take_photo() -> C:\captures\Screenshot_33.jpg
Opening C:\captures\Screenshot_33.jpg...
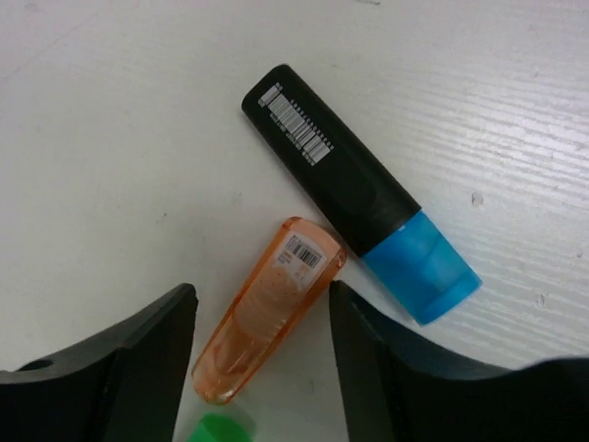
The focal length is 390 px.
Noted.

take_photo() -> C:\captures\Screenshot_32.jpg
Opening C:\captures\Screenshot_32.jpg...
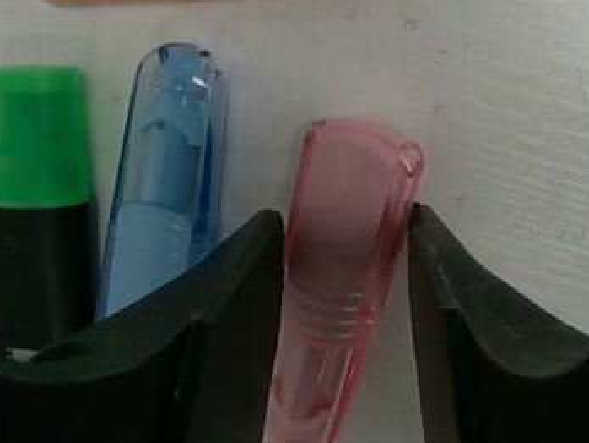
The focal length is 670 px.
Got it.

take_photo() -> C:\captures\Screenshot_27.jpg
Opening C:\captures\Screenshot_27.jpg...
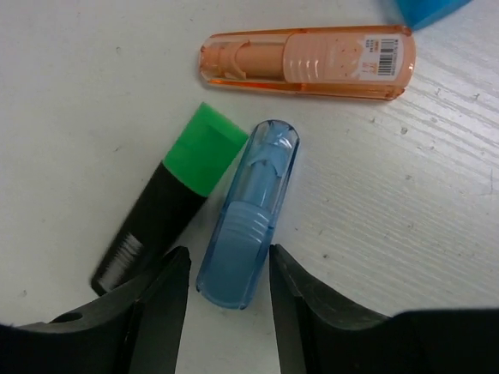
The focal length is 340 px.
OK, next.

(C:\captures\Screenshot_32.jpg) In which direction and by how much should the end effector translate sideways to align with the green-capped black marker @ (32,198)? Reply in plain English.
7.2 centimetres to the left.
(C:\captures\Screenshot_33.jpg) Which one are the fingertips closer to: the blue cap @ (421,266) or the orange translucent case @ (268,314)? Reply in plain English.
The orange translucent case, it's closer.
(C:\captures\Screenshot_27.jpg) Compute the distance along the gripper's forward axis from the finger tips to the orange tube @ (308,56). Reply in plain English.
Approx. 4.8 centimetres.
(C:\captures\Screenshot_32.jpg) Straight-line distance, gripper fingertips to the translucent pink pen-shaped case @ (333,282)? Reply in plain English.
Something like 1.4 centimetres.
